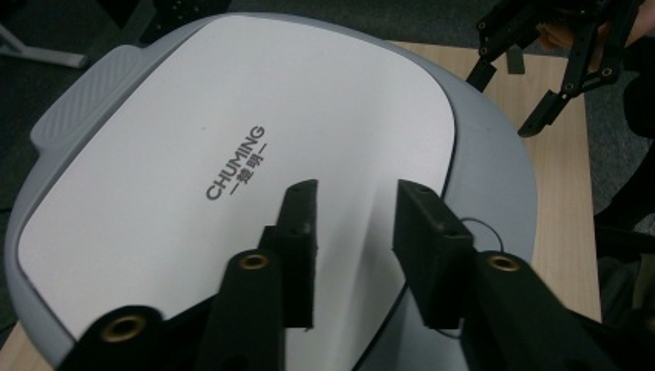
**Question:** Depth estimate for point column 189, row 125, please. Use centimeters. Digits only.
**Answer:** 15.2

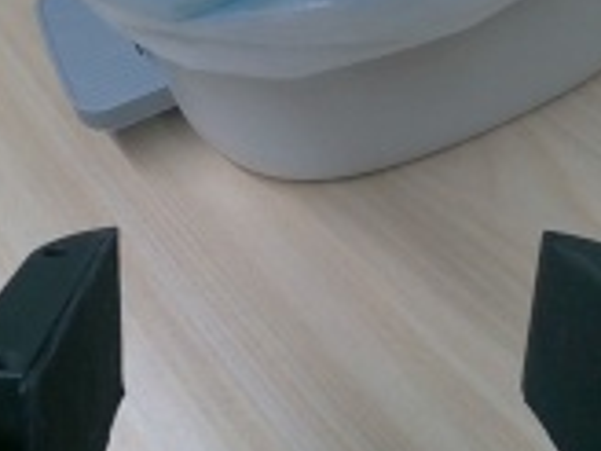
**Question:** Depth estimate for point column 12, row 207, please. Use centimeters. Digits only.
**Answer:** 26.8

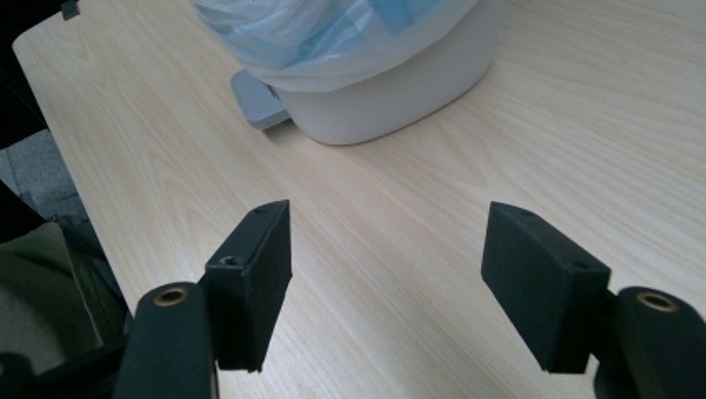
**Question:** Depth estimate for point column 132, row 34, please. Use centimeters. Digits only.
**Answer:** 42.8

